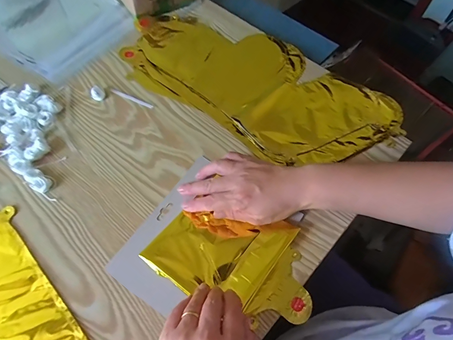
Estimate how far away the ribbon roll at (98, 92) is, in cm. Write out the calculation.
Endpoints: (97, 85), (97, 101)
Real span ~ 2.4 cm
Span in pixels = 101 - 85 = 16 px
Focal length ~ 300 px
Distance from the camera = focal length * real span / span in pixels = 300 * 2.4 / 16 = 45.0 cm
